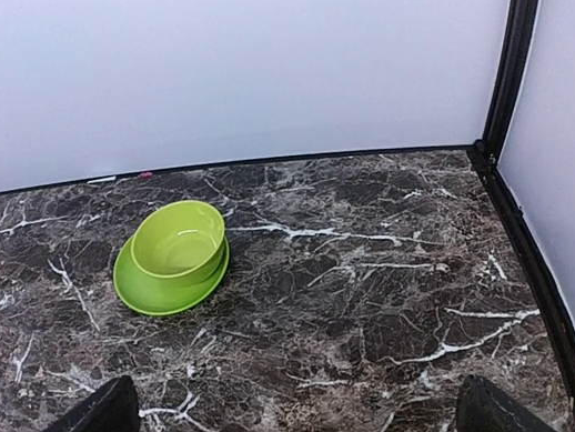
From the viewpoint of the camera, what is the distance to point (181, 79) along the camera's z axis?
50.7 centimetres

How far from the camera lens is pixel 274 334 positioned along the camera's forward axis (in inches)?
15.27

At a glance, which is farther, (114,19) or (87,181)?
(87,181)

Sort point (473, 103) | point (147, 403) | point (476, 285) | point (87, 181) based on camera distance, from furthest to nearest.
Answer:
point (87, 181), point (473, 103), point (476, 285), point (147, 403)

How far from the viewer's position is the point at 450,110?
551 millimetres

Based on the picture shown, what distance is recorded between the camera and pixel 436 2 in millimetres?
428

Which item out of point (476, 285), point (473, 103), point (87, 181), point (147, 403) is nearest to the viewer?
point (147, 403)

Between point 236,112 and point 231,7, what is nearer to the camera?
point 231,7

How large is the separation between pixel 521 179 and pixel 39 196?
827 mm

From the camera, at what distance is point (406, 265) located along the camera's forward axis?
0.429m

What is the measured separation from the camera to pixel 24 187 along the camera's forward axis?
2.070ft

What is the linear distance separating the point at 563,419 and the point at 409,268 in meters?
0.248

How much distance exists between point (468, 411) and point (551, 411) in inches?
12.65

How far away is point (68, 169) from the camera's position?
610 millimetres

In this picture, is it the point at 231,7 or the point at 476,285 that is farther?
the point at 231,7

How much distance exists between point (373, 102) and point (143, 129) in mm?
358

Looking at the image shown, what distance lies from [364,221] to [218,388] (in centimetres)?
27.0

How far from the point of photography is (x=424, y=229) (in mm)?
462

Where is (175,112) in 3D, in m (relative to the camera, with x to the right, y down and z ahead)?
(-0.169, -0.155, 0.545)

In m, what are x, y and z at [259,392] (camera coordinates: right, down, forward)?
(-0.028, 0.172, 0.344)

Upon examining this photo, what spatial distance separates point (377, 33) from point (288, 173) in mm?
240

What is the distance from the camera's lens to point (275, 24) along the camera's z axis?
45.6 centimetres

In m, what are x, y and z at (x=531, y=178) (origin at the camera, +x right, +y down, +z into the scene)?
(0.363, -0.056, 0.486)
